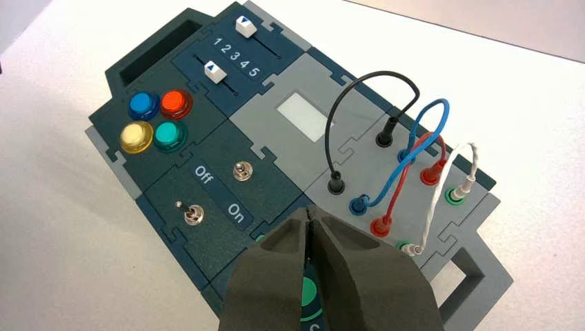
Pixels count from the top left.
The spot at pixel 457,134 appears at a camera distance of 32.4 cm.
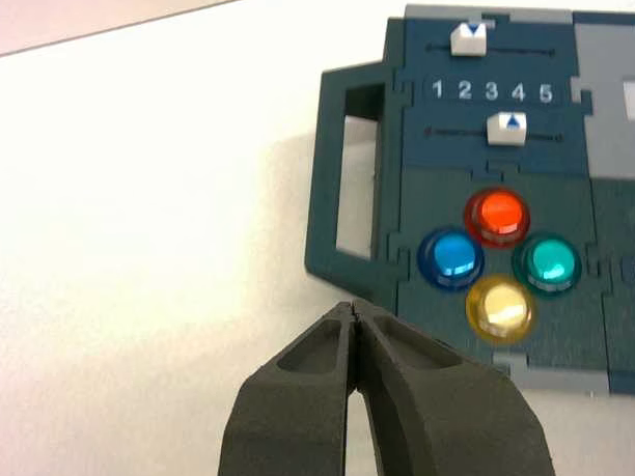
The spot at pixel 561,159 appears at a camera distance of 23.7 cm.
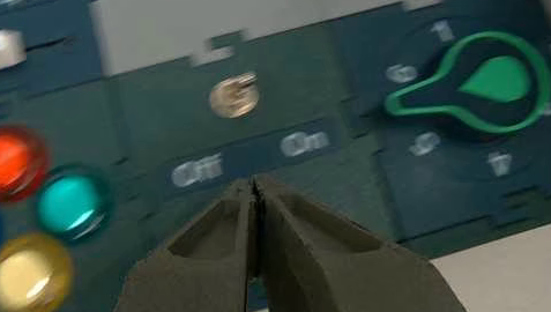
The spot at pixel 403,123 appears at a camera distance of 21.9 cm.
